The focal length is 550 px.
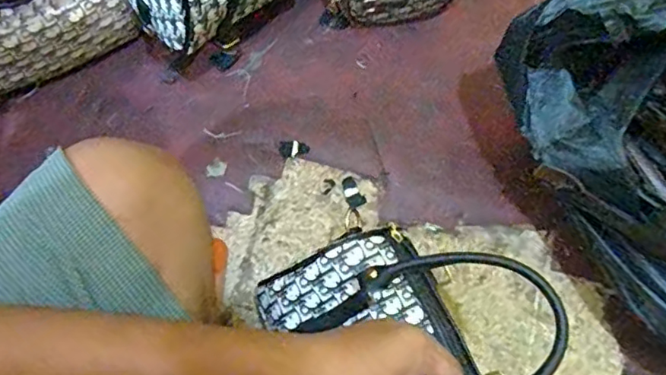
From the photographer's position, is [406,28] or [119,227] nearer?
[119,227]

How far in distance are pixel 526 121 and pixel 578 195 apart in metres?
0.084

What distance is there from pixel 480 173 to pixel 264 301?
0.292m

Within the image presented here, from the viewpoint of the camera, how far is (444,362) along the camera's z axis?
37.9 centimetres

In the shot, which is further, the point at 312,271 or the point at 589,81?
the point at 589,81

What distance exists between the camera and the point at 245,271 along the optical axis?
59.9 centimetres

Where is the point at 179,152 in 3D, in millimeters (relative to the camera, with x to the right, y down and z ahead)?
(-175, -40, 612)

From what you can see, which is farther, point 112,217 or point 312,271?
point 312,271

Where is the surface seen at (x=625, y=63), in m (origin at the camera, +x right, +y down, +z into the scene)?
(0.276, -0.119, 0.533)

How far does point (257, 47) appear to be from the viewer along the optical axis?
0.664 metres

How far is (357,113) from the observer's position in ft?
2.133

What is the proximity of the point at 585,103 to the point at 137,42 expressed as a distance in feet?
1.635

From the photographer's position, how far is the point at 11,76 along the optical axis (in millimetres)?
577

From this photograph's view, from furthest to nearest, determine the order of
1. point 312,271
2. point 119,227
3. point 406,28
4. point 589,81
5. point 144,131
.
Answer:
1. point 406,28
2. point 144,131
3. point 589,81
4. point 312,271
5. point 119,227

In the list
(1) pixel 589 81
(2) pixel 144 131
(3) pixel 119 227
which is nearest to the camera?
(3) pixel 119 227

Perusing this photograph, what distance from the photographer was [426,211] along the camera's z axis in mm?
628

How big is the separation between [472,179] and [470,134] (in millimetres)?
54

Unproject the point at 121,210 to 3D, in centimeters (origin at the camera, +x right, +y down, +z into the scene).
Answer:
(-14.8, 1.5, 37.6)

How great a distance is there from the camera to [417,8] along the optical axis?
0.650m

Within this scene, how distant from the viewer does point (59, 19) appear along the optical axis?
1.771 feet

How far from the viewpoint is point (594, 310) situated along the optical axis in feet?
2.056

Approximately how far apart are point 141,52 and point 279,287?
13.67 inches

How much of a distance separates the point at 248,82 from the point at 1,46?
0.266 meters
